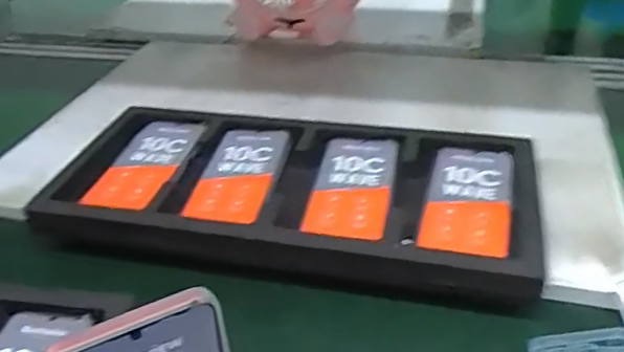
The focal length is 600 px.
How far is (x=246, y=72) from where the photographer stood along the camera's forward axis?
34.90 inches

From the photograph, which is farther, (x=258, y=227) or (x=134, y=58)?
(x=134, y=58)

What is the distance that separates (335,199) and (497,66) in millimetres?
435

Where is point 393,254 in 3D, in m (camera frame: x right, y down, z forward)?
(0.068, 0.065, 0.504)

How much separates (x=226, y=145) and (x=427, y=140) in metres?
0.224

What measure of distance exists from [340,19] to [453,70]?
19.8cm

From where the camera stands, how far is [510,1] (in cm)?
127.2

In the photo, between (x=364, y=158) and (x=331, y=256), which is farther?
(x=364, y=158)

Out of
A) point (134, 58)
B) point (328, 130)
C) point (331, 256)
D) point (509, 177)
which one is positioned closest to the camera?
point (331, 256)

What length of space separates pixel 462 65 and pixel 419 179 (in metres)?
0.344

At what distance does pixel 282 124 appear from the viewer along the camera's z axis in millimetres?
703

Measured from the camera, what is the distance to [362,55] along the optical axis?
3.075 feet

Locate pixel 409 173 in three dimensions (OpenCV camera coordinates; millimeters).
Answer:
(101, -3, 619)

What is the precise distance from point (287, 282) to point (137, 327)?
0.293m

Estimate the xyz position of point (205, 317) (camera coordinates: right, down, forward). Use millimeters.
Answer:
(-50, 67, 283)

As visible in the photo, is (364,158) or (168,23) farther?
(168,23)

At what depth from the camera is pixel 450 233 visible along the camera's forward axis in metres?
0.537

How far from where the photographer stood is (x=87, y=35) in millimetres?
1074

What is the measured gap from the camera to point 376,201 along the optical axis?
0.575 meters

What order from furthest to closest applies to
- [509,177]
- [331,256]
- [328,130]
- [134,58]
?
1. [134,58]
2. [328,130]
3. [509,177]
4. [331,256]

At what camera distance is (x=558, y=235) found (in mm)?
548

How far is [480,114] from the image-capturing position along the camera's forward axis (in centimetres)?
74.3

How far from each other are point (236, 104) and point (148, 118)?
0.428 feet
